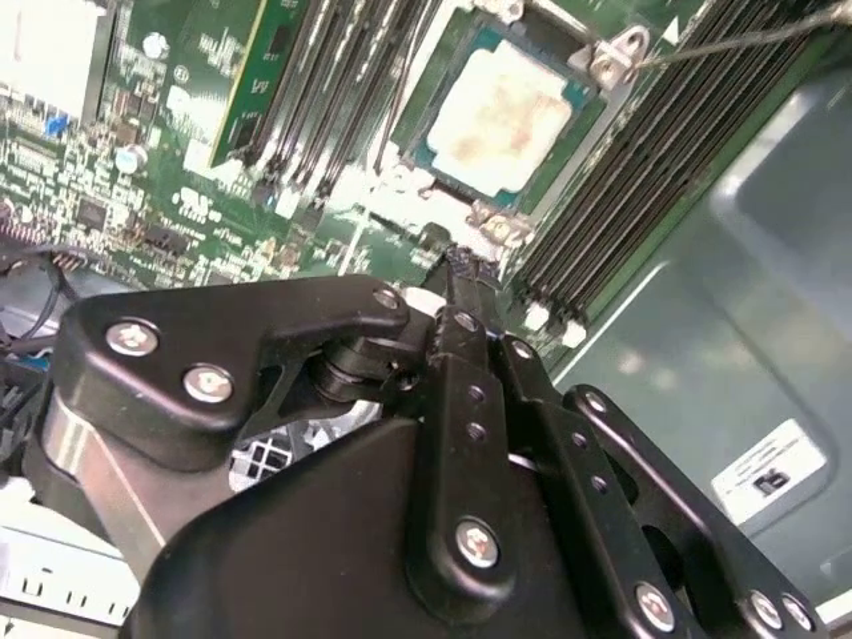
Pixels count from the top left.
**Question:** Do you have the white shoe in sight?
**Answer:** No.

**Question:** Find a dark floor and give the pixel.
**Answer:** I'd need a view that shows the dark floor, and this one doesn't.

**Question:** For my lab report, what is the width of the cpu in inches?
**Answer:** Around 1.7 in.

**Question:** From the camera, how far is the motherboard at pixel (x=201, y=199) in inches?
**Answer:** Around 8.6 in.

